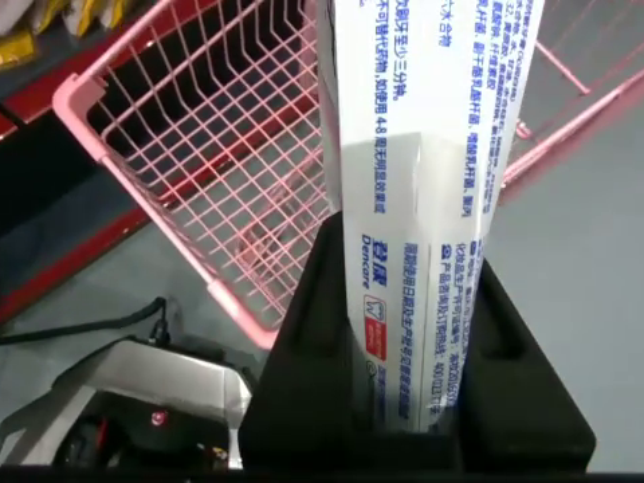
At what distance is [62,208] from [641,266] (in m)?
1.44

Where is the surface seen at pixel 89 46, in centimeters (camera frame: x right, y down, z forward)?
(-34.2, -28.8, 68.5)

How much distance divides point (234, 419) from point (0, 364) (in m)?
0.67

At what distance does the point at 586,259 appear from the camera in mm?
1123

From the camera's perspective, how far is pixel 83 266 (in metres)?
1.12

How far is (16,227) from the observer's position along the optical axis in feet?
3.51

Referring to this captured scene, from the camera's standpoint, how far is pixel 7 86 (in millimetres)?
684

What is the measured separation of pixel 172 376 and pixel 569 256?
0.99 meters

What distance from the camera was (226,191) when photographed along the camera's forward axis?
3.737 feet

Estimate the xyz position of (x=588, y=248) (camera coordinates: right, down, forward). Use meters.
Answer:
(0.700, 0.020, 1.127)

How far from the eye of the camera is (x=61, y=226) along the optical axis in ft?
3.48

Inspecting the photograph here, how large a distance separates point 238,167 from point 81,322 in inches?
20.95

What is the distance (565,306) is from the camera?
1.11 m

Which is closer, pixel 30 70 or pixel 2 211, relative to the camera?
pixel 30 70

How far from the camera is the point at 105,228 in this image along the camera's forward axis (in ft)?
3.53

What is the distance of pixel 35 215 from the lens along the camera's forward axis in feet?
3.52

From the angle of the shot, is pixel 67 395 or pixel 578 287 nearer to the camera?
pixel 67 395

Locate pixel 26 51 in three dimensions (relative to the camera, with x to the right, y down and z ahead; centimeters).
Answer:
(-43.0, -27.8, 68.6)

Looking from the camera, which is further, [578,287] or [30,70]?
[578,287]

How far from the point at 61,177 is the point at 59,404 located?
1.584 feet

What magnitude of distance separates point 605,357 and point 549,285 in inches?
9.06
